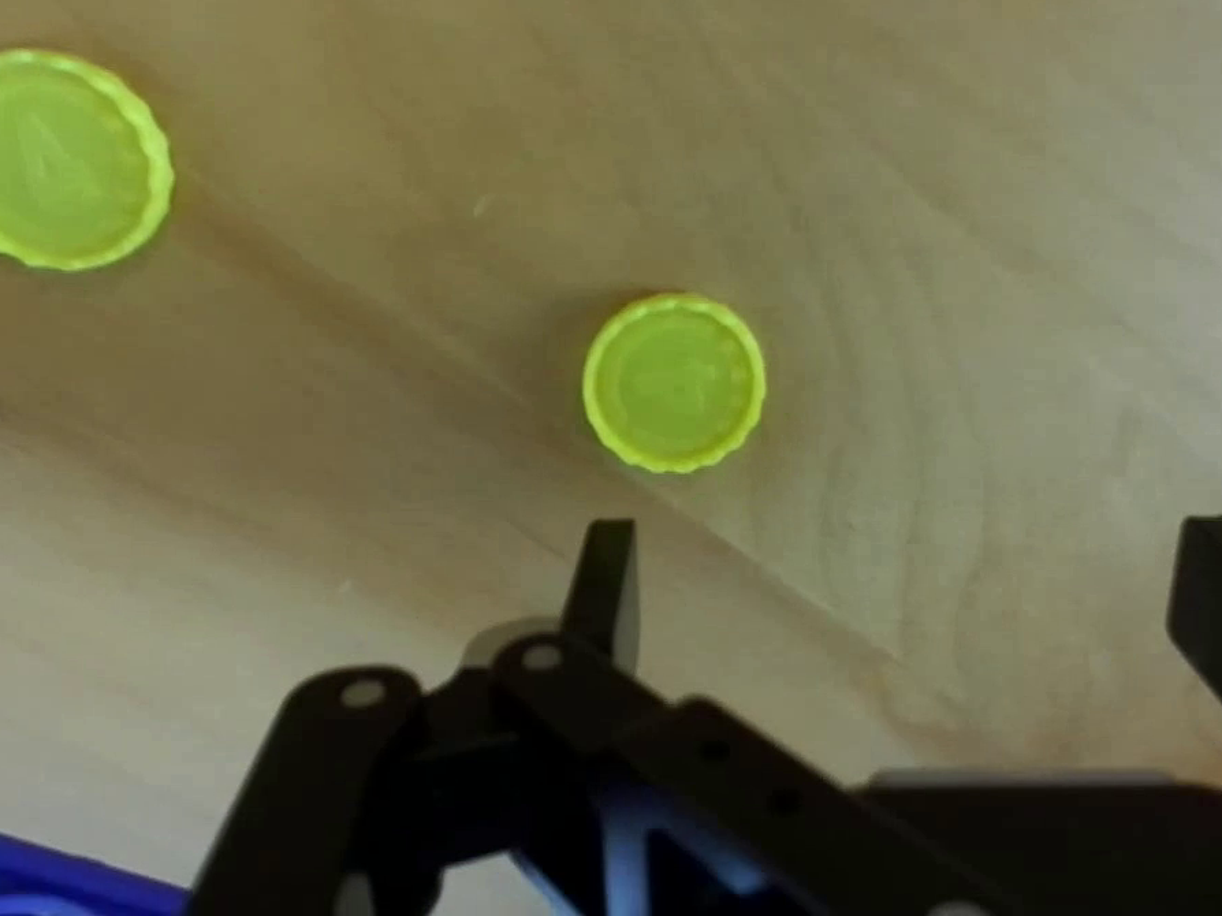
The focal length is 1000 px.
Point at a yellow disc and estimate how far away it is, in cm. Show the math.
Position in the image: (45, 148)
Edge pixels: (36, 265), (62, 55)
Size in pixels = √((62 − 36)² + (265 − 55)²) = 212 px
Physical size ≈ 3.2 cm
Depth = focal length × physical size ÷ size in pixels = 1000 × 3.2 ÷ 212 = 15.1 cm
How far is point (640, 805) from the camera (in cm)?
9.0
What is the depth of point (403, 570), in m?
0.186
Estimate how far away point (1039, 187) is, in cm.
17.6
